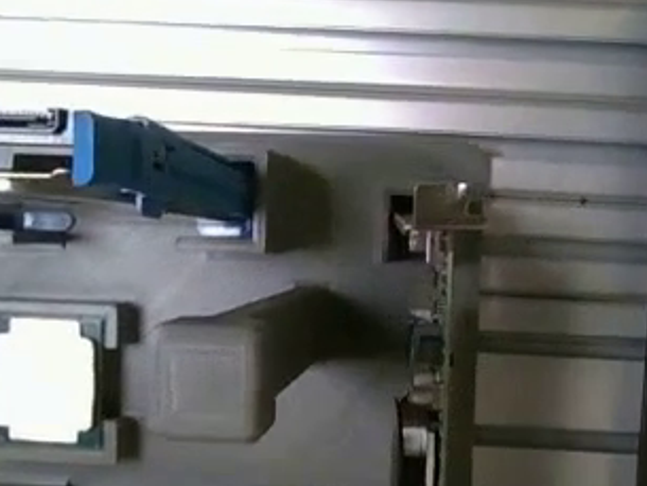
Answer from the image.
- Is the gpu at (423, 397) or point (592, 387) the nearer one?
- The gpu at (423, 397)
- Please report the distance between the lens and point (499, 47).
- 33.7cm
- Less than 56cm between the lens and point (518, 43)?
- Yes
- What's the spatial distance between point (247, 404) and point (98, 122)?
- 7.2cm
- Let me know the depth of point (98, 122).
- 18.7cm
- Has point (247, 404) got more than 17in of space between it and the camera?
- No
